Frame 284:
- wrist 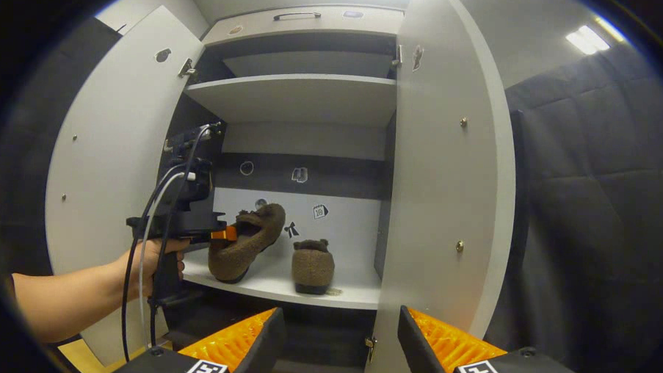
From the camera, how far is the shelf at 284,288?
0.399 metres
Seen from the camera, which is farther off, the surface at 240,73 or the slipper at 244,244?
The surface at 240,73
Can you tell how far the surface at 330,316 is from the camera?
0.581 metres
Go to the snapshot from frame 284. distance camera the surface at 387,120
0.636 metres
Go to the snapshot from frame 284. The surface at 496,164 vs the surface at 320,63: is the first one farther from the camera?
No
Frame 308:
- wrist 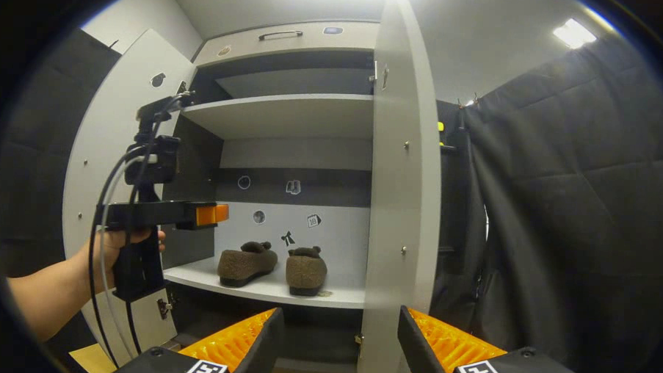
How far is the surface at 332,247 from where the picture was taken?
0.702 metres
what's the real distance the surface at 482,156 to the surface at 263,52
1.164 metres
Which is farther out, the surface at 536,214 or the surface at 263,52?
The surface at 536,214
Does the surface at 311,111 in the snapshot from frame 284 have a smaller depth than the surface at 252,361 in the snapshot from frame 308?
No
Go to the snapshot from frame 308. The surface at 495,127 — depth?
0.980 metres
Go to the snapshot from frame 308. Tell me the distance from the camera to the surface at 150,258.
0.213 metres
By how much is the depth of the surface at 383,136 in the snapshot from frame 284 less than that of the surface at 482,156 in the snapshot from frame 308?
0.384 metres
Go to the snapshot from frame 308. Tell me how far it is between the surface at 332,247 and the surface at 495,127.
1.071 metres
